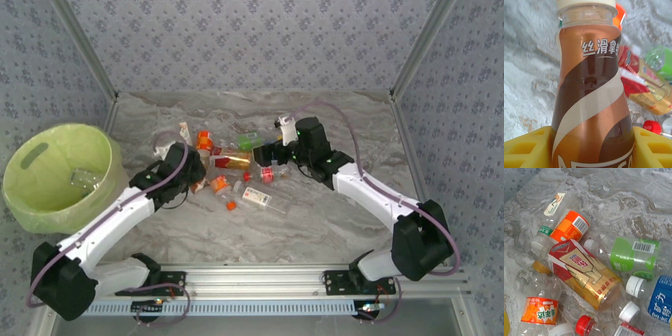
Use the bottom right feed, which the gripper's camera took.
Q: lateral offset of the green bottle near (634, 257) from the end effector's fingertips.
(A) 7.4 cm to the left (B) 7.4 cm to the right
B

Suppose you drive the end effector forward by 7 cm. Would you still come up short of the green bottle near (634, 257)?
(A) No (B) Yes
B

